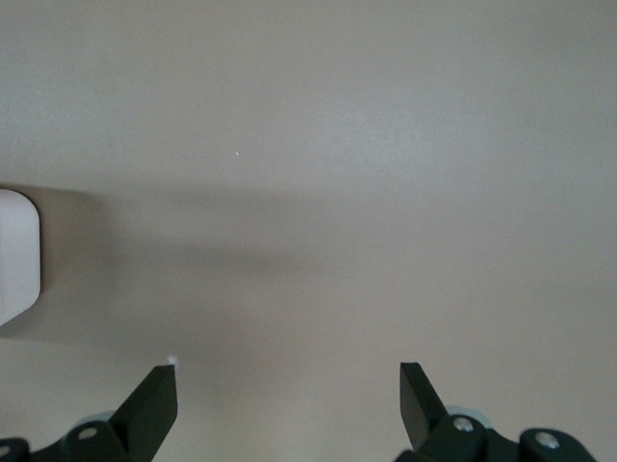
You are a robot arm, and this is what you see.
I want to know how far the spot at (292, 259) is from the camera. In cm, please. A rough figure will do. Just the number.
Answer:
60
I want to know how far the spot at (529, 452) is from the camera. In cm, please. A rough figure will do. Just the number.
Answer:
9
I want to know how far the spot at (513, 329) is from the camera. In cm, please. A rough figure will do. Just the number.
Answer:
61
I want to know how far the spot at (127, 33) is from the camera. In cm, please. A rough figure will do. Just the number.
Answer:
55
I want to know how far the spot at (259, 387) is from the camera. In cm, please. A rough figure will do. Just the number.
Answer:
64
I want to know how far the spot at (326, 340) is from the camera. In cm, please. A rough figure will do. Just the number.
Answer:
62
